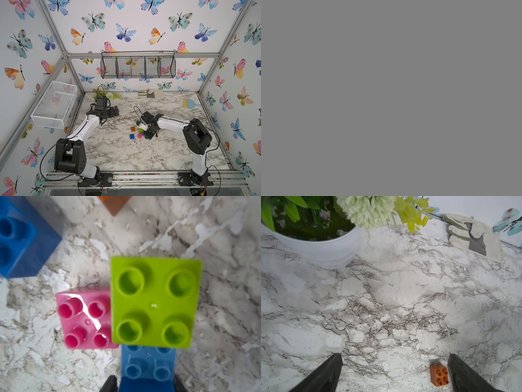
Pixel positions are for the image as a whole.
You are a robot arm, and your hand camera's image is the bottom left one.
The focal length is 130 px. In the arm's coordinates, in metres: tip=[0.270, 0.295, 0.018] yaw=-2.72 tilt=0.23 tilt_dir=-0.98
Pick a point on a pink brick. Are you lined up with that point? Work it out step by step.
Pink brick: at (84, 322)
Where the gripper would land: (140, 375)
Error right in the picture ≈ -0.029 m
Error up in the picture ≈ 0.047 m
Picture right, in the arm's axes = (cos(yaw), sin(yaw)) = (cos(-2.72), sin(-2.72)) = (-0.912, -0.409)
Picture up, in the arm's axes = (-sin(yaw), cos(yaw)) = (0.409, -0.912)
Move = error right × picture right + error up × picture up = -0.029 × (-0.912, -0.409) + 0.047 × (0.409, -0.912) = (0.046, -0.031) m
Goal = tip + move = (0.270, 0.295) + (0.046, -0.031) = (0.316, 0.264) m
Distance to move = √(0.046² + (-0.031)²) = 0.055 m
Lined up (within 0.02 m)? 0.055 ≥ 0.02, so no
